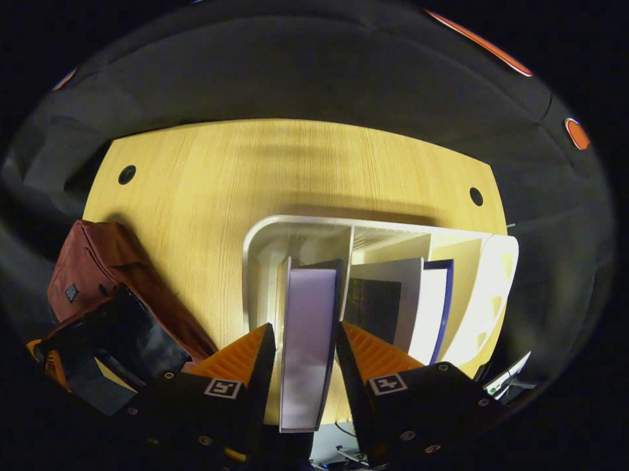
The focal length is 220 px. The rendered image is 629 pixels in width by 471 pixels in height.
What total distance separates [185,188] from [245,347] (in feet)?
1.15

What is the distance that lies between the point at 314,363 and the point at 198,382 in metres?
0.07

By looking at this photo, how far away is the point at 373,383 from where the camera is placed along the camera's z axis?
0.06 m

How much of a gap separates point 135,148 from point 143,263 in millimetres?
326

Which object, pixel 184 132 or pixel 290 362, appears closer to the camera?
pixel 290 362

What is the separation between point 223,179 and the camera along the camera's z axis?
34.3cm

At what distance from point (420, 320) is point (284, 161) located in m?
0.35

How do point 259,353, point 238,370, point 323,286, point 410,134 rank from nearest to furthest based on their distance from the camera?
point 238,370, point 259,353, point 323,286, point 410,134

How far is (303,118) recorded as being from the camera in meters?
0.37

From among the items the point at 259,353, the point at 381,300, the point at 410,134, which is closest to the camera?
the point at 259,353

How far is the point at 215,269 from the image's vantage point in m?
0.32

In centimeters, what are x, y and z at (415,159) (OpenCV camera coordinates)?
(23.3, -19.8, 41.3)

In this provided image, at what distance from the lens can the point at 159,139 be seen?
334 mm

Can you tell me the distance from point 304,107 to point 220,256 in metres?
0.33

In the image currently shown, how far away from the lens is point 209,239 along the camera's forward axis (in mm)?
321

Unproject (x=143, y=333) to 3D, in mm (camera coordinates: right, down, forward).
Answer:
(-282, 187, 223)

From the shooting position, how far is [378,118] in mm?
330

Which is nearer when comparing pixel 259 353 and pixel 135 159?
pixel 259 353

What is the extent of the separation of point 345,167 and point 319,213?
0.12 m

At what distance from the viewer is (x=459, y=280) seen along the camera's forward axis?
21.4cm

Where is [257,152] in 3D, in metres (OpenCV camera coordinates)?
(-0.106, -0.182, 0.361)

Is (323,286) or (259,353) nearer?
(259,353)

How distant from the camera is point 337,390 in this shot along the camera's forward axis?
0.28 meters
